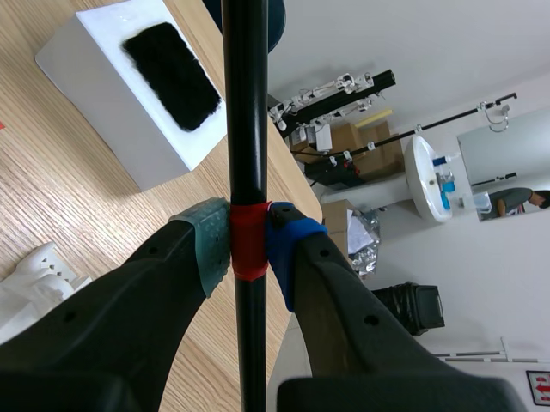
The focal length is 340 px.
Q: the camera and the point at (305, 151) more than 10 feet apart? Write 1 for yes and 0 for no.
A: 0
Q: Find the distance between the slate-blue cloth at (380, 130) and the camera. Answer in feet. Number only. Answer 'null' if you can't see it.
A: null
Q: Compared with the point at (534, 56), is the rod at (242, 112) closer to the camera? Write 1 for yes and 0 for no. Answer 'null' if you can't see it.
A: 1
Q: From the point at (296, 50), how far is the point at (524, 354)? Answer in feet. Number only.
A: 7.8
